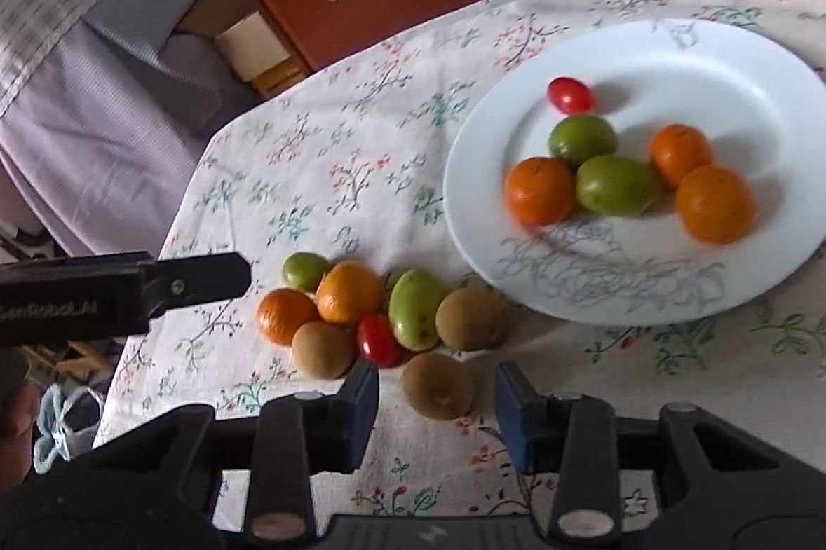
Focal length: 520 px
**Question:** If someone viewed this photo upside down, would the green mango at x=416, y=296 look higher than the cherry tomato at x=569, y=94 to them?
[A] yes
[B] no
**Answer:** A

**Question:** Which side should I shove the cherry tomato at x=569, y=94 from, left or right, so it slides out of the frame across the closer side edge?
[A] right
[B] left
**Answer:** B

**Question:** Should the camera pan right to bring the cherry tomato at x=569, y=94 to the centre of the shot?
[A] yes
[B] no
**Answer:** A

